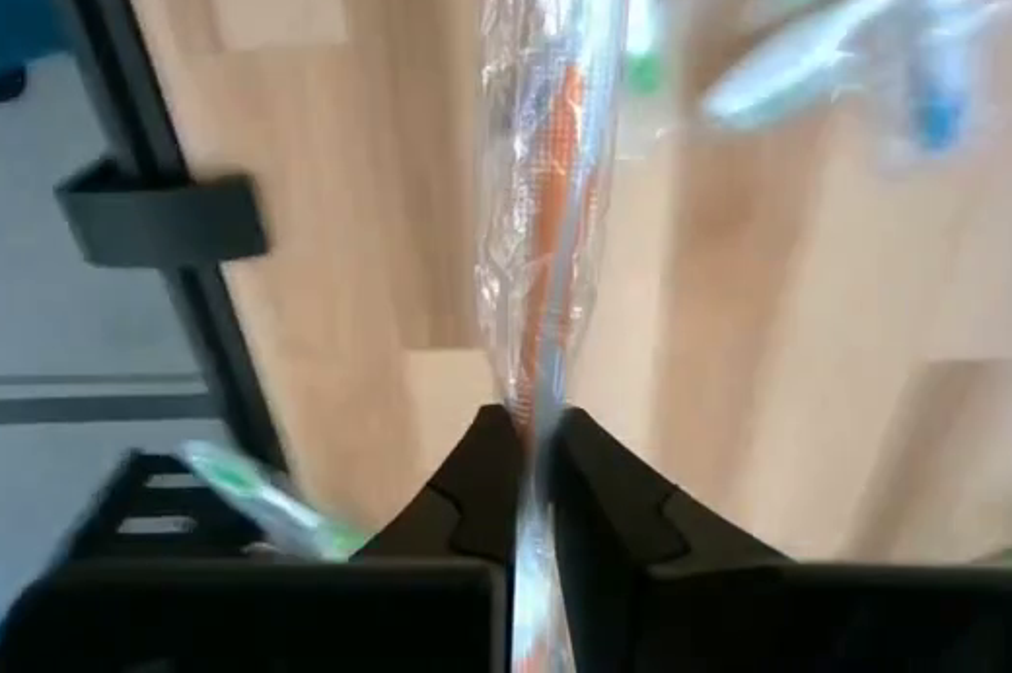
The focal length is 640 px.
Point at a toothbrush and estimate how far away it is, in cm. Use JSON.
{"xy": [787, 72], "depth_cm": 16.2}
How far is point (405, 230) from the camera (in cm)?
19.4
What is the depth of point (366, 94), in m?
0.172
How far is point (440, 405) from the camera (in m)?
0.232
